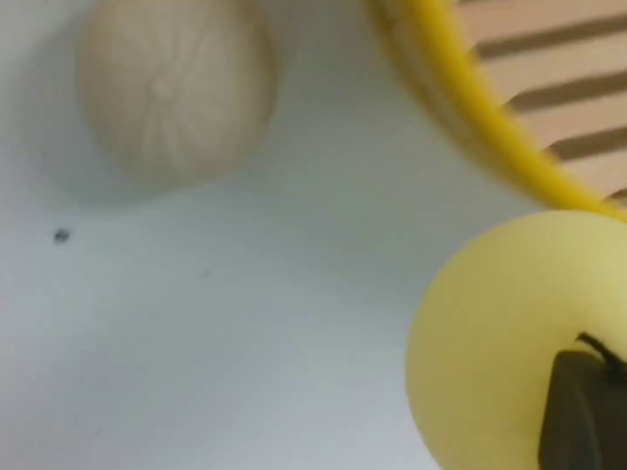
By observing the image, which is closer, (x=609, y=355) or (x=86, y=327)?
(x=609, y=355)

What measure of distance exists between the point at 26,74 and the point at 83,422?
0.110 m

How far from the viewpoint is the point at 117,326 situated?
24.5cm

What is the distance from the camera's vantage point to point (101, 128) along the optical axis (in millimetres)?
229

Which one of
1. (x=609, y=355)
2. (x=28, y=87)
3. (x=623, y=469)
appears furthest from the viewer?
(x=28, y=87)

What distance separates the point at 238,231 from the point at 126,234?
3.4 centimetres

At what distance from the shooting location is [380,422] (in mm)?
256

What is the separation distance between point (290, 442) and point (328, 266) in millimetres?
60

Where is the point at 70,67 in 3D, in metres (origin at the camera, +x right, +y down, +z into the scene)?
(-0.070, -0.049, 0.225)

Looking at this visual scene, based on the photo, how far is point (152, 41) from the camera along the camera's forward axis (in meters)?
0.224

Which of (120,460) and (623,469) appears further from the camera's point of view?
(120,460)

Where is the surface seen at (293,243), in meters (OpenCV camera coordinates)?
(-0.006, 0.003, 0.241)

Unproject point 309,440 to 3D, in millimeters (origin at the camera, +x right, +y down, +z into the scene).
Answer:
(-1, 67, 256)

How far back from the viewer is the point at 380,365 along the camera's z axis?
252 millimetres

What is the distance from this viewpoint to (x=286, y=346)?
24.9 cm

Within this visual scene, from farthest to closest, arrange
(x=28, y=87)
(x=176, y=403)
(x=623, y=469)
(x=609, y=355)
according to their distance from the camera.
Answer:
(x=176, y=403)
(x=28, y=87)
(x=609, y=355)
(x=623, y=469)

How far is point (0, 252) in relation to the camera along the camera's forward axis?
238 millimetres

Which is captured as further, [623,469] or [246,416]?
[246,416]

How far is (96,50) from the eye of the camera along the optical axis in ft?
0.733

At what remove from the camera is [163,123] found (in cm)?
23.0

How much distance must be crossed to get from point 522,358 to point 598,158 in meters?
0.094

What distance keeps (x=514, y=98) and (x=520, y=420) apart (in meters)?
0.098
